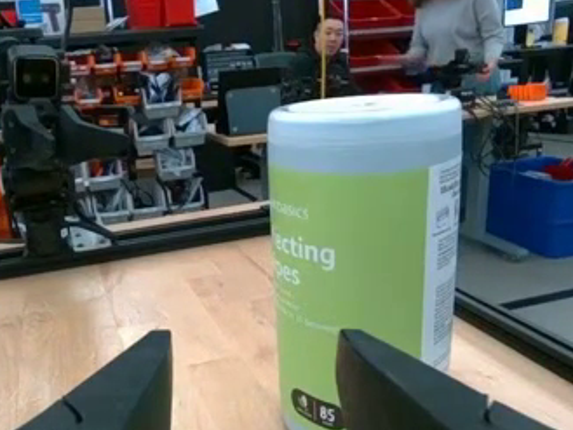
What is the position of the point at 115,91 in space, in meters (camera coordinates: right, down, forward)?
(-0.684, -0.494, 2.214)

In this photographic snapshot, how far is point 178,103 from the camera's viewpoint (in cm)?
223.2

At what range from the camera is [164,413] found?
8.9 cm

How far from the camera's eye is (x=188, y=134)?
225.9 cm

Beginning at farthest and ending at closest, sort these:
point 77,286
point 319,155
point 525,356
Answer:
point 77,286 → point 525,356 → point 319,155

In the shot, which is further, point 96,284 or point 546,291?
point 546,291

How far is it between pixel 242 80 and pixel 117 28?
530 mm

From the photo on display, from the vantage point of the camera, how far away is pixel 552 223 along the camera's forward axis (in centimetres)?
286.5

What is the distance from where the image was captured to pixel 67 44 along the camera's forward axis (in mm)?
2092

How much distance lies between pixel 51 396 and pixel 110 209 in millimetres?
1946

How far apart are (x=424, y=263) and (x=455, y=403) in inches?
9.54

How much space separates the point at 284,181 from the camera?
31.8 cm

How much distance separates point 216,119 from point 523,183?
61.30 inches

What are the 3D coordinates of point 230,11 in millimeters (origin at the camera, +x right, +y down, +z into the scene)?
(-504, -1762, 5007)

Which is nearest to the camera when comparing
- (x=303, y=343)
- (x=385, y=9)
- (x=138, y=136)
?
(x=303, y=343)

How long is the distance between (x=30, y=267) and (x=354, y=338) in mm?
661

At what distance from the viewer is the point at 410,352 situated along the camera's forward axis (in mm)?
324

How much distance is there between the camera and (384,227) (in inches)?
11.84

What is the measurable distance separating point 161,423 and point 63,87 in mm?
556

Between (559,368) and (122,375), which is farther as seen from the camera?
(559,368)

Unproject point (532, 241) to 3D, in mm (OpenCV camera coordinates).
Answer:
(1184, 137, 2975)

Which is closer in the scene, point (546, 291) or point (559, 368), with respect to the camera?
point (559, 368)

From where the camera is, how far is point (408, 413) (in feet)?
0.255
